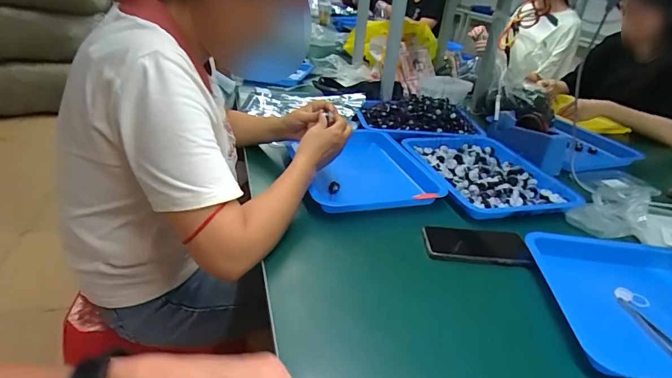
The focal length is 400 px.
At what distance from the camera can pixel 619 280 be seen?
584 millimetres

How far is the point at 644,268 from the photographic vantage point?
0.609 meters

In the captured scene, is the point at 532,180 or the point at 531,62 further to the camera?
the point at 531,62

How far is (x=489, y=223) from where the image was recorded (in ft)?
2.290

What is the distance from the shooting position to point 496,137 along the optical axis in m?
1.003

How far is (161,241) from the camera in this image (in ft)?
2.012

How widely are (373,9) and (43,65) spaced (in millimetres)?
1969

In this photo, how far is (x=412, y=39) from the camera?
4.534 feet

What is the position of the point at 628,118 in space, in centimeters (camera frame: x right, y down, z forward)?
(87.6, -21.3, 119.6)

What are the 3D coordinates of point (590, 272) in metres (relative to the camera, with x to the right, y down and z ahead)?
(0.377, 0.123, 0.591)

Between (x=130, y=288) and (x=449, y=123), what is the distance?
2.651ft

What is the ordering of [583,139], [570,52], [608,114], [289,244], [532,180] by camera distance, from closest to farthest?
[289,244] < [532,180] < [583,139] < [608,114] < [570,52]

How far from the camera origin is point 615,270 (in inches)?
23.49

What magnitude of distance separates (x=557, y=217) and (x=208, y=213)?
616 millimetres

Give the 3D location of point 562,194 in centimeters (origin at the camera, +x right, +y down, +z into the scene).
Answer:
(43.1, 1.0, 76.0)

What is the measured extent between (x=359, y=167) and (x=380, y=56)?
0.633 metres

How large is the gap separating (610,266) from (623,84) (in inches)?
41.09

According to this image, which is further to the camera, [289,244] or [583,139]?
[583,139]

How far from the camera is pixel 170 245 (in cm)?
62.5

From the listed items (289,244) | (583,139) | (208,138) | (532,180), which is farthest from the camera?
(583,139)

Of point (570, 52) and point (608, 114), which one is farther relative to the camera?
point (570, 52)

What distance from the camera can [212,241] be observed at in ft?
1.654

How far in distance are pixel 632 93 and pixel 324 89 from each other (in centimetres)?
103.8
